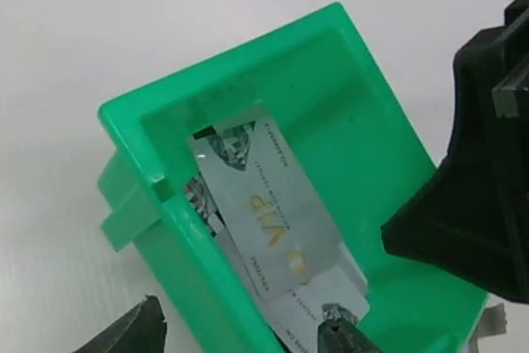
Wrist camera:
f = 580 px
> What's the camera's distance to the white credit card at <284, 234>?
296 mm
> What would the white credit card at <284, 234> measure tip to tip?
90 mm
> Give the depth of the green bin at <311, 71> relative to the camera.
270 mm
